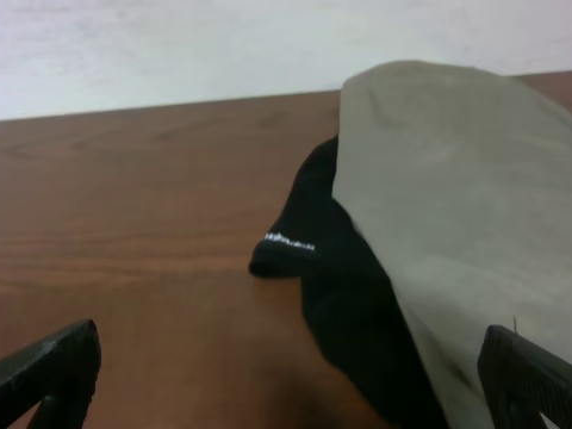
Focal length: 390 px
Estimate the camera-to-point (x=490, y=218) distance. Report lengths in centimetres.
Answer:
Around 25.6 centimeters.
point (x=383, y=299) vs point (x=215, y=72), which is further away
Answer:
Point (x=215, y=72).
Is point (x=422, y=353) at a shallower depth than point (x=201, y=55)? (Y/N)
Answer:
Y.
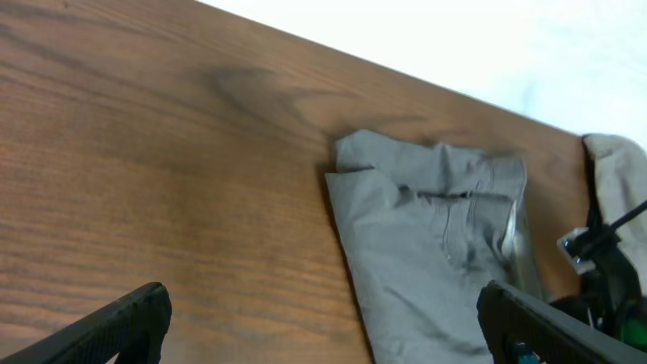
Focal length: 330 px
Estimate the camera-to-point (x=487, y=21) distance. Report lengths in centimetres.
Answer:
Around 38.6 centimeters.
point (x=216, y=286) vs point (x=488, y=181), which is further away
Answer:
Point (x=488, y=181).
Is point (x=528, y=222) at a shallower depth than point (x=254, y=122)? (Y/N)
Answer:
N.
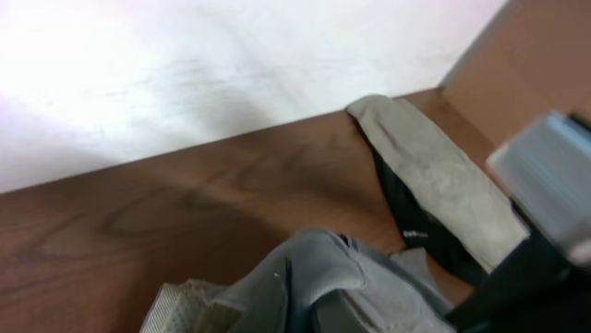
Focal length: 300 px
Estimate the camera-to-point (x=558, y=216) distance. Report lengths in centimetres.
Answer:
Around 7.9 centimeters.
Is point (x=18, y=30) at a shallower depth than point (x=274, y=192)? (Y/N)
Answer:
Y.
